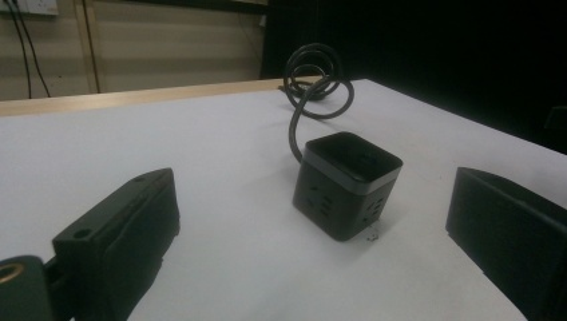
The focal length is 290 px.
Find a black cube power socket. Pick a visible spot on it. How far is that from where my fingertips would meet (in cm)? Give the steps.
Where the fingertips would meet: pixel (308, 179), depth ≈ 11.4 cm
Black cube power socket: pixel (349, 170), depth ≈ 19.6 cm
Forward = object depth - fingertip depth = 19.6 - 11.4 = 8.2 cm
Right of the fingertips ≈ 3.5 cm
Down from the fingertips ≈ -0.1 cm
Straight-line distance = √(forward² + right² + down²) = √(8.2² + 3.5² + (-0.1)²) = 8.9 cm
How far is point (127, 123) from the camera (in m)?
0.311
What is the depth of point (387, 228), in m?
0.240
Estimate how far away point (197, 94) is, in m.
0.470
